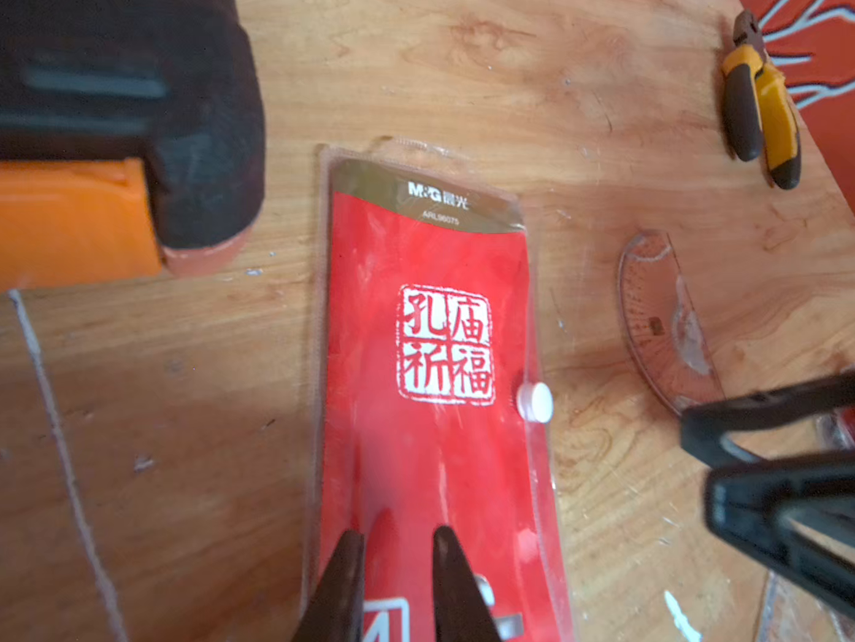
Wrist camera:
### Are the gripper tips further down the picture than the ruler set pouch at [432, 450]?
Yes.

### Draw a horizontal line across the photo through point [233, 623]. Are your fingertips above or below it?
In the photo, the fingertips are above point [233, 623].

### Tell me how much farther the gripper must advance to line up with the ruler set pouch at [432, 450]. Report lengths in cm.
I'd say 3.4 centimeters.

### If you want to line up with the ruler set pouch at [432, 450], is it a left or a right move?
For the ruler set pouch at [432, 450], it's right.

